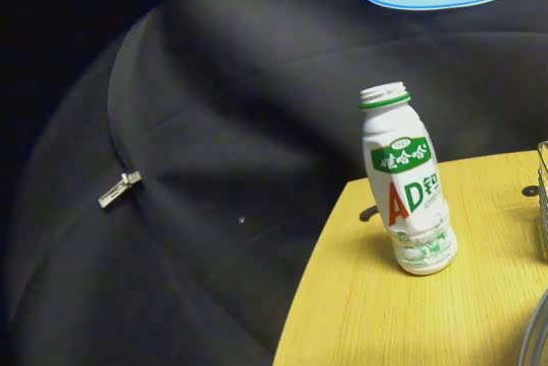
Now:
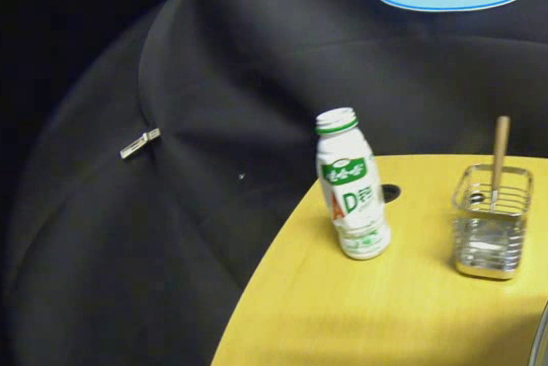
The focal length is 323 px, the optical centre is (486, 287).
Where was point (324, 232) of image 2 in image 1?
[368, 252]
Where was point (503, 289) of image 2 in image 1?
out of view
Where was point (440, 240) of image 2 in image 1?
[514, 238]
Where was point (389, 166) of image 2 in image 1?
hidden
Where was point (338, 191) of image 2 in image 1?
[399, 181]
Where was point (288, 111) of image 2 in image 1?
[285, 135]
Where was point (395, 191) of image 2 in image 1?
hidden
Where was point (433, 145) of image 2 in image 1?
[452, 152]
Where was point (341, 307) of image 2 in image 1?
[428, 334]
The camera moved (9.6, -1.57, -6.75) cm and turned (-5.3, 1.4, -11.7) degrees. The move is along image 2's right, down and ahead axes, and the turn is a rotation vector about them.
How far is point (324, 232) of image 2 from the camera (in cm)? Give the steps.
Match in image 1: (368, 252)
Lens distortion: too large to triangulate
Depth ≈ 39.7 cm
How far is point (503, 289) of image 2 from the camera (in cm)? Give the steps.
Match in image 1: out of view, so can't triangulate
Depth ≈ 34.7 cm
